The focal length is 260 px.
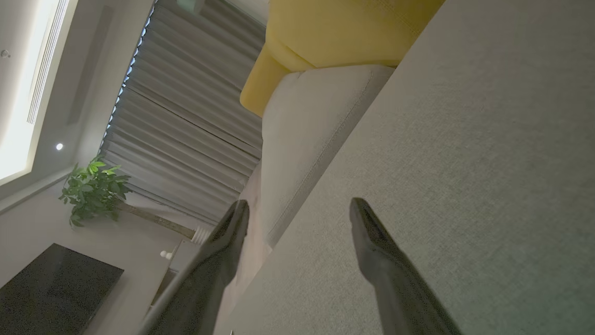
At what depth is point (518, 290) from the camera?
4.90 inches

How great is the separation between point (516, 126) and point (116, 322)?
9.948ft

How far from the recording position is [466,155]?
0.626 feet

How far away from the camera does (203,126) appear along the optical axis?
3.633 meters

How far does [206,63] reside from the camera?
11.141 feet

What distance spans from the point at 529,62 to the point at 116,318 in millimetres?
3077

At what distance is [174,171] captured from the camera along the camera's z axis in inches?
149.03

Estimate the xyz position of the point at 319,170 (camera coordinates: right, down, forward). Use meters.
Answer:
(0.053, 0.008, 0.635)

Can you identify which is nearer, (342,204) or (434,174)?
(434,174)

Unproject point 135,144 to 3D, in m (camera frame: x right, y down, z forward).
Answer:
(-2.297, -0.325, 3.606)

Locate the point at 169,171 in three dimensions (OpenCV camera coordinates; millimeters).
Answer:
(-1902, 68, 3776)

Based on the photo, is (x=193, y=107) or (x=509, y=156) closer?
(x=509, y=156)

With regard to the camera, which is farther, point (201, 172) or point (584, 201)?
point (201, 172)

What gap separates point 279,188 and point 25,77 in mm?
3182

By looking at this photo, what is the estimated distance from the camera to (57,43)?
2.320m

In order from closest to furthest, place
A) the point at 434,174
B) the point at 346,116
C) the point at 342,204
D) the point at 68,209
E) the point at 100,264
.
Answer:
the point at 434,174 < the point at 342,204 < the point at 346,116 < the point at 100,264 < the point at 68,209

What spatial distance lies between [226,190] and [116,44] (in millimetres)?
2316

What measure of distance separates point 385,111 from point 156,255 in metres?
3.448

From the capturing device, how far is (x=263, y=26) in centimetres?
333.2

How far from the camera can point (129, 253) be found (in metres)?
2.838

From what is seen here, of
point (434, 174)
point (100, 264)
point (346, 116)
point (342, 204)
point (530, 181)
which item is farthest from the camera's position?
point (100, 264)

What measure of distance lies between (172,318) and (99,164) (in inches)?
151.75

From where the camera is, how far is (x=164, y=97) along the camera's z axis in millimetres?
3463
